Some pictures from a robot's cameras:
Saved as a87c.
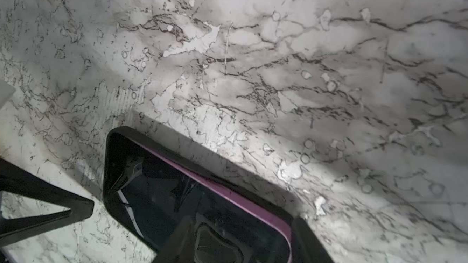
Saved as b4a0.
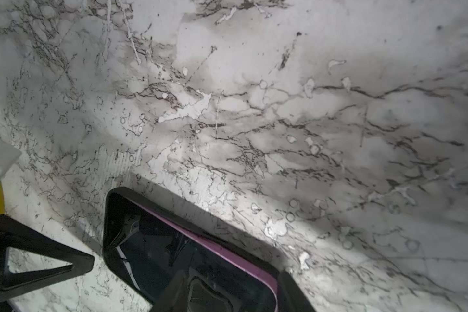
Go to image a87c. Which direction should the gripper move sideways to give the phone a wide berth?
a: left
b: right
b
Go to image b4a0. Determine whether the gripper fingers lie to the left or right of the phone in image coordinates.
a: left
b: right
b
